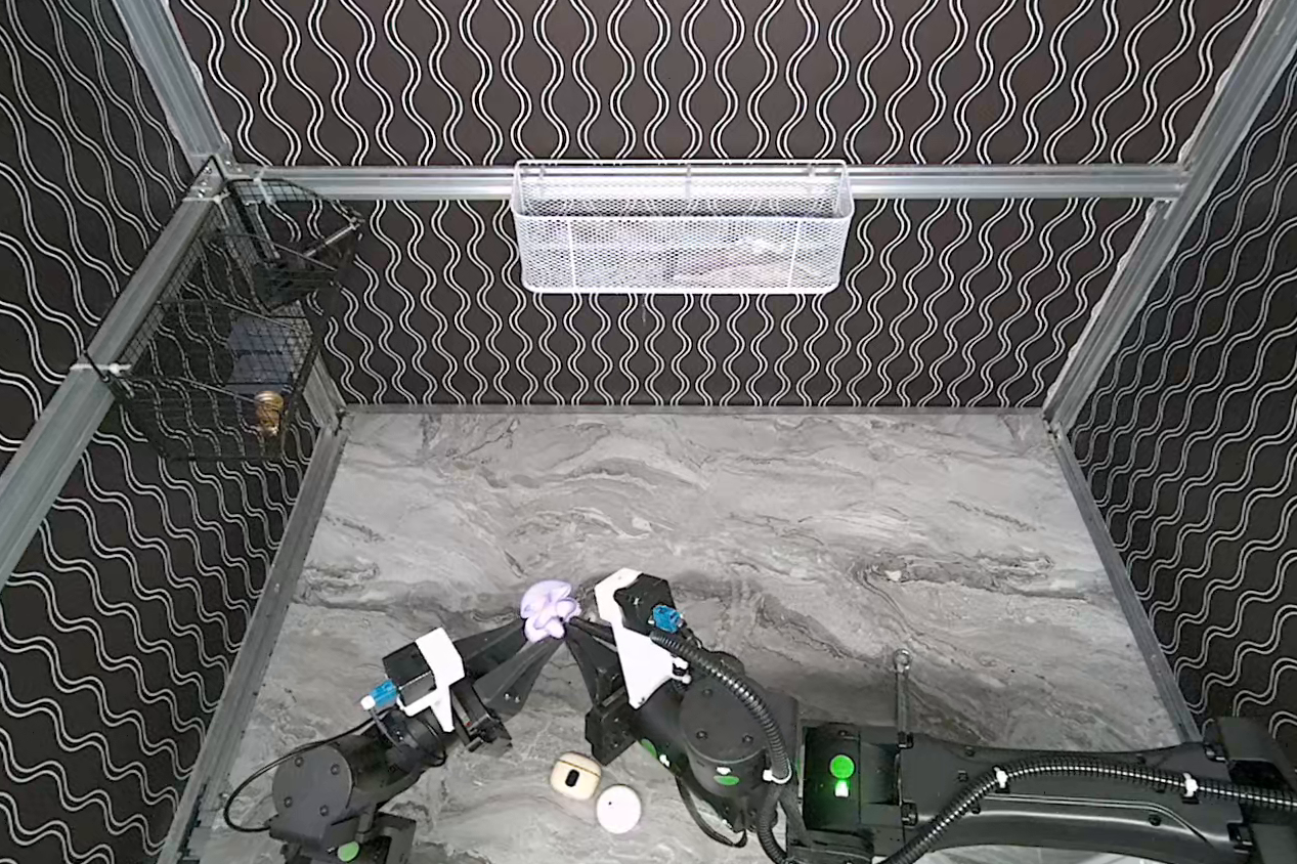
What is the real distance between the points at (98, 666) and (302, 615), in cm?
26.0
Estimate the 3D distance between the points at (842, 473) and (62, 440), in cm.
93.5
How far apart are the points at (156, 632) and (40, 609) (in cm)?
16.9
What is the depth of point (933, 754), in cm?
48.7
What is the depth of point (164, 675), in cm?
86.7
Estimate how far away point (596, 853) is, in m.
0.822
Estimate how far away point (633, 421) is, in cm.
122.8
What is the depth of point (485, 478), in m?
1.144
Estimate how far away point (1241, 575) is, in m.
0.869
